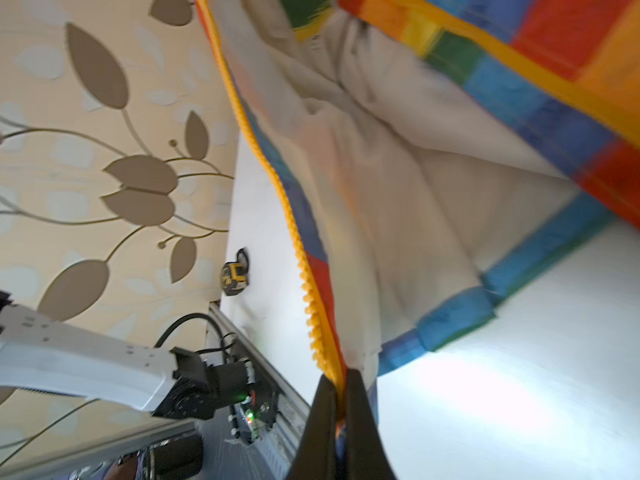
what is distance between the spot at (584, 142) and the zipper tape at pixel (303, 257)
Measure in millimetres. 176 mm
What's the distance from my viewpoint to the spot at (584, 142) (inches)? 5.7 in
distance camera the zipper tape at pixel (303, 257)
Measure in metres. 0.100 m
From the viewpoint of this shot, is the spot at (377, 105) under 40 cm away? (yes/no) Yes
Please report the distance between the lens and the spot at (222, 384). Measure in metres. 0.455 m
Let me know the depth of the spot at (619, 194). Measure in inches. 5.4 in
